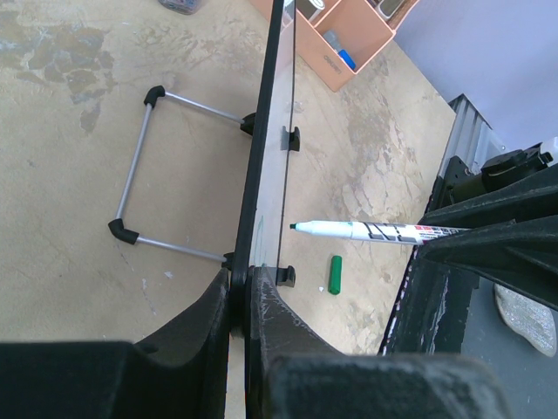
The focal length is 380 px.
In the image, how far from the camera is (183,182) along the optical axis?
0.348 m

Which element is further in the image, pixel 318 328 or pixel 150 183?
pixel 318 328

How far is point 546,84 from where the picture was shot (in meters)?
0.696

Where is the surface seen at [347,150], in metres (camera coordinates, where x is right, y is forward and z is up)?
(0.091, 0.508, 0.079)

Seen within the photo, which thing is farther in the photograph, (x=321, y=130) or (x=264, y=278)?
(x=321, y=130)

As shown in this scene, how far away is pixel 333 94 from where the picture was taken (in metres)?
0.533

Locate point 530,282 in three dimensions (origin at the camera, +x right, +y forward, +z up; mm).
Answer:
(126, 191, -37)

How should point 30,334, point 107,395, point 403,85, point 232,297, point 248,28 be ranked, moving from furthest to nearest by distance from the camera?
point 403,85
point 248,28
point 30,334
point 232,297
point 107,395

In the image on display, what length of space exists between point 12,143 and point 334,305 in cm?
32.7

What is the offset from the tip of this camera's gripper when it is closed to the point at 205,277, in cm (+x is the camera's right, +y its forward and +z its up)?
(-5.2, 18.0, -3.3)

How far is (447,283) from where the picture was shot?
1.681ft

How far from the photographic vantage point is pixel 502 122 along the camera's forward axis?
2.541ft

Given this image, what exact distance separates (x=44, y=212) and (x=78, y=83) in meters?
0.124

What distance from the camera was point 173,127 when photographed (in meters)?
0.363

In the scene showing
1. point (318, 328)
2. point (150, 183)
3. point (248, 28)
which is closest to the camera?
point (150, 183)

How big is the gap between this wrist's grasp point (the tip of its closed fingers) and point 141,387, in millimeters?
111

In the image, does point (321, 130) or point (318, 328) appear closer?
point (318, 328)

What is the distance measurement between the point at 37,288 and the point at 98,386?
272 mm

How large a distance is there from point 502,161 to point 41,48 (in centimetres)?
54.8

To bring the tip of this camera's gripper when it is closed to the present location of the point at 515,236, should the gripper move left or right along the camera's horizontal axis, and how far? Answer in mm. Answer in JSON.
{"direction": "right", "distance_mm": 119}

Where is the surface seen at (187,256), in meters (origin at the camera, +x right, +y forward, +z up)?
(-0.080, 0.325, -0.041)

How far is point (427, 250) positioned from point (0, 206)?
0.927ft

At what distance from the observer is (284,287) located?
37.1 centimetres

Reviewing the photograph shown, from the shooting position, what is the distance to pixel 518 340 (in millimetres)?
557

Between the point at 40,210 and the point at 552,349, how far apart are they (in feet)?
2.304

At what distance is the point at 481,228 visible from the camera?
181 mm

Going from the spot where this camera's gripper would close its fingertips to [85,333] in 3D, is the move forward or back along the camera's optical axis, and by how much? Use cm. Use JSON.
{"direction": "forward", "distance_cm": 11.2}
